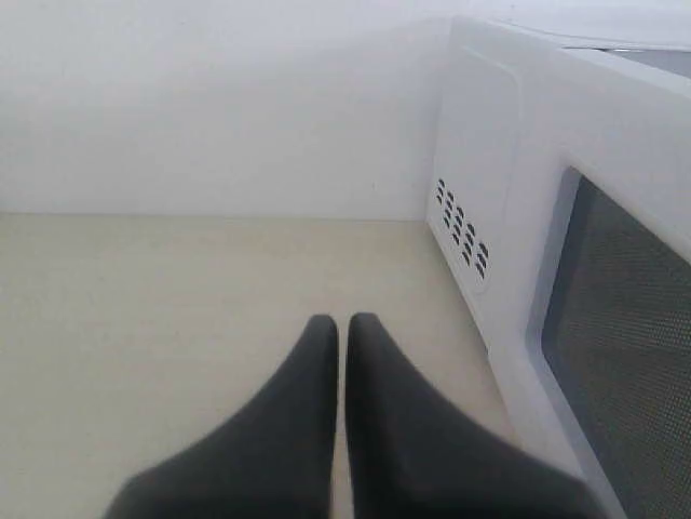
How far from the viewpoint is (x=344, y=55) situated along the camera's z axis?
0.59 m

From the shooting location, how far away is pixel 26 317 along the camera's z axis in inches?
18.73

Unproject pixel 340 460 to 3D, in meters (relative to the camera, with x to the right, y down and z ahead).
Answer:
(-0.002, 0.147, 0.350)

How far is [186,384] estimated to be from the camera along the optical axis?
0.41 metres

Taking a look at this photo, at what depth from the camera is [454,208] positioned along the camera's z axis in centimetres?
54.2

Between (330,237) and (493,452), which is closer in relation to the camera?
(493,452)

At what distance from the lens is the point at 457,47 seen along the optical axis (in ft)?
1.79

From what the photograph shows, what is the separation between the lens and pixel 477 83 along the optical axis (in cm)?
47.5

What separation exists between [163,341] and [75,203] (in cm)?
30.9

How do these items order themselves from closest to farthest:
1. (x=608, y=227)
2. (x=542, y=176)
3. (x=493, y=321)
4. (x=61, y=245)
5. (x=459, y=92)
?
(x=608, y=227)
(x=542, y=176)
(x=493, y=321)
(x=459, y=92)
(x=61, y=245)

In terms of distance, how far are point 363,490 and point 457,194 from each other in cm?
47.1

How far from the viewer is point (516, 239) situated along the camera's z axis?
1.256 feet

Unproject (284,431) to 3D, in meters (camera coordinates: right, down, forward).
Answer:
(-0.008, 0.026, 0.070)

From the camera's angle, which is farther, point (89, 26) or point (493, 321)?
point (89, 26)

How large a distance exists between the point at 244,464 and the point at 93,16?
2.040ft

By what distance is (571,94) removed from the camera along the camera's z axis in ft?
0.98

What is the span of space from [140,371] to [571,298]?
31.8 centimetres

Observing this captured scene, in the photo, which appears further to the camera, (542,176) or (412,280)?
(412,280)

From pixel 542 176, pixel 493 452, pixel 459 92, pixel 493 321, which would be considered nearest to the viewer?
pixel 493 452

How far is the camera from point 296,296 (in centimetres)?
52.2

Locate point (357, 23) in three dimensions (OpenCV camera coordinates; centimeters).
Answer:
(1.6, -23.0, 57.9)

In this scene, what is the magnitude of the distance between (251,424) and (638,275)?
23.5 cm

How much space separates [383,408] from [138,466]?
31.6cm
